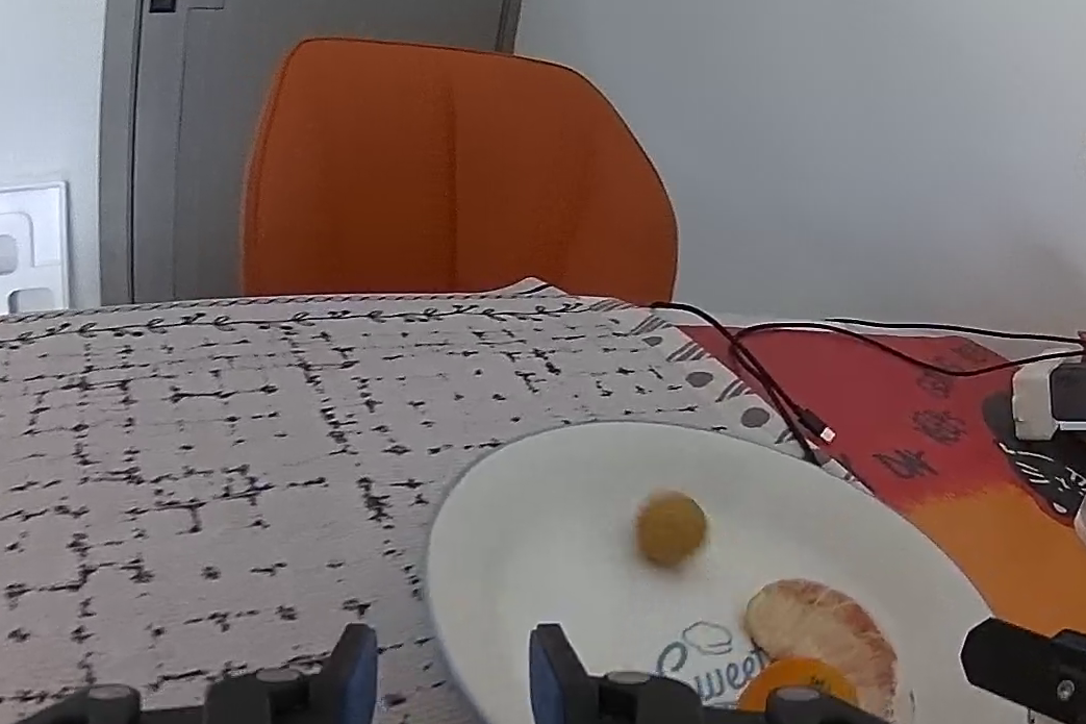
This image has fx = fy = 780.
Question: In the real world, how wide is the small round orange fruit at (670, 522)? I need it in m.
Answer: About 0.026 m

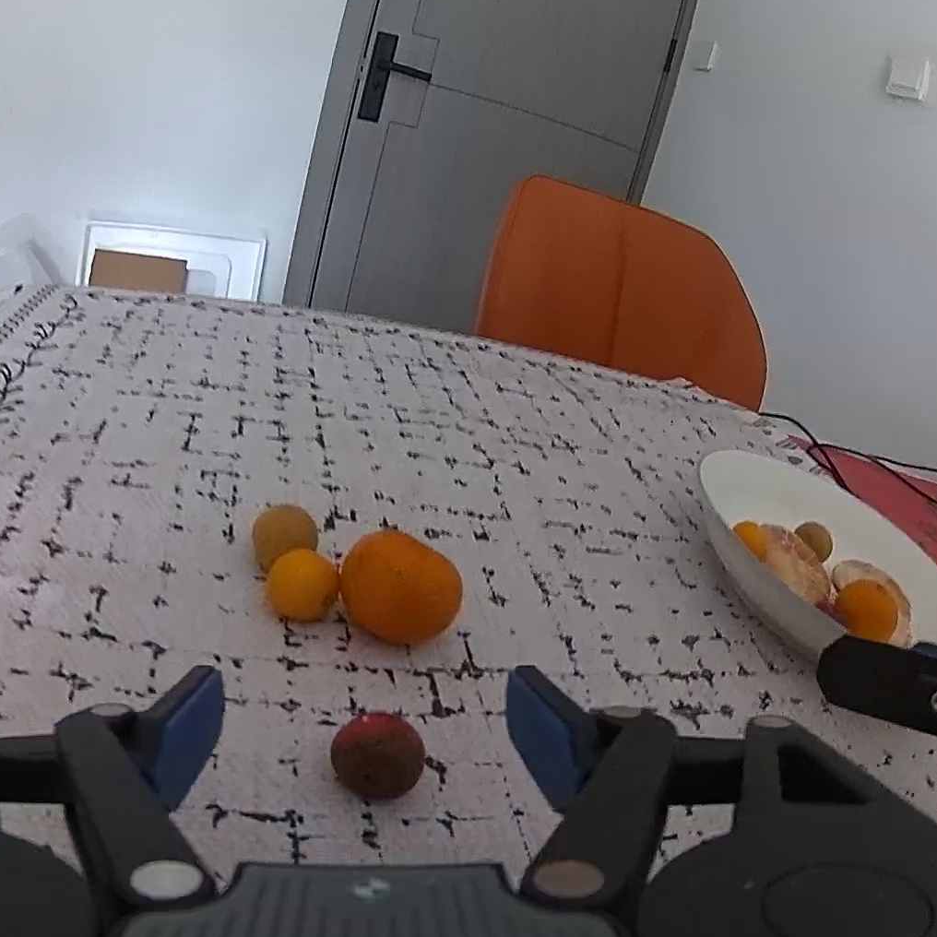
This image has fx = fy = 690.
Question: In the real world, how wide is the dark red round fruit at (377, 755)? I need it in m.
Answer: About 0.026 m

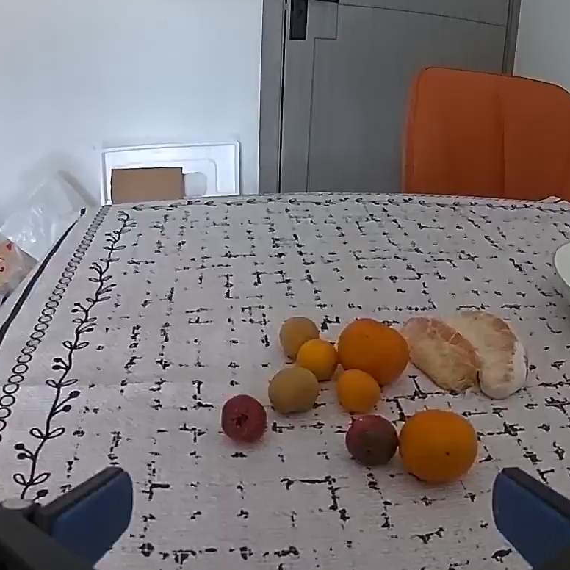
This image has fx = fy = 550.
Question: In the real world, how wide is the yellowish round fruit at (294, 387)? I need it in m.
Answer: About 0.028 m

